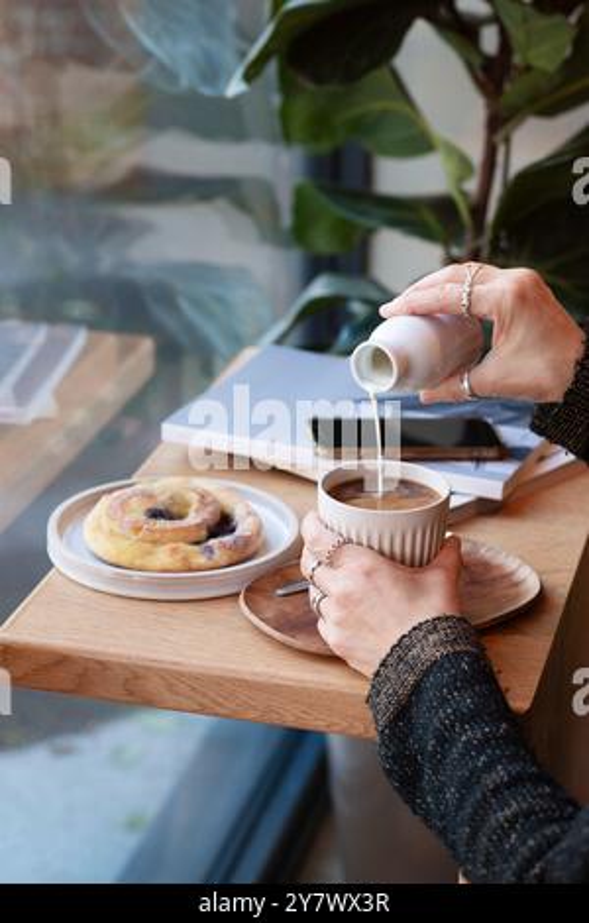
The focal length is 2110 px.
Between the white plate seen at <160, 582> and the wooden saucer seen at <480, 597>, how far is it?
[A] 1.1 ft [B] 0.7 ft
[B] 0.7 ft
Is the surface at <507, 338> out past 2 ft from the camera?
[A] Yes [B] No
[A] Yes
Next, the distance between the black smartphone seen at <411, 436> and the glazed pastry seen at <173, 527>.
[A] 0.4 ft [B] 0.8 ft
[B] 0.8 ft
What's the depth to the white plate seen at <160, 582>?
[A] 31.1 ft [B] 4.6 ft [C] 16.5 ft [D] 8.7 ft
[B] 4.6 ft
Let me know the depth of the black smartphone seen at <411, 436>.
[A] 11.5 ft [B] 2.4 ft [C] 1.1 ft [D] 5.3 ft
[D] 5.3 ft
